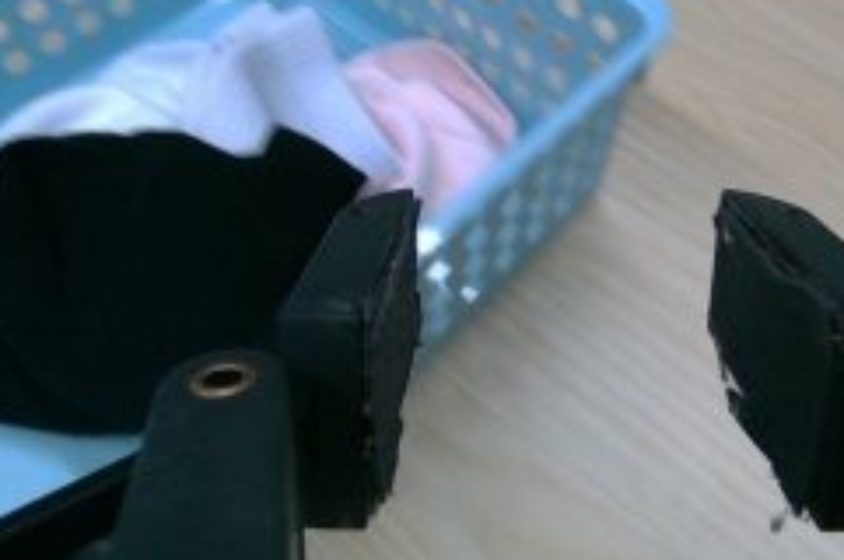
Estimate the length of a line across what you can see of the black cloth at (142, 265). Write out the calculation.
Physical size ≈ 9.1 cm
Edge pixels: (85, 433), (186, 139)
Size in pixels = sqrt((186 - 85)^2 + (433 - 139)^2) = 311 px
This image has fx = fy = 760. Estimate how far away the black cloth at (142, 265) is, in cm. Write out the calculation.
Depth = focal length * physical size / size in pixels = 760 * 9.1 / 311 = 22.2 cm
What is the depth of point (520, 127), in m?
0.295
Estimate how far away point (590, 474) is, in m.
0.225
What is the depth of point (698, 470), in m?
0.227
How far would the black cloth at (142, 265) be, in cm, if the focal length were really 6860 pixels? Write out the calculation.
Depth = focal length * physical size / size in pixels = 6860 * 9.1 / 311 = 200.7 cm
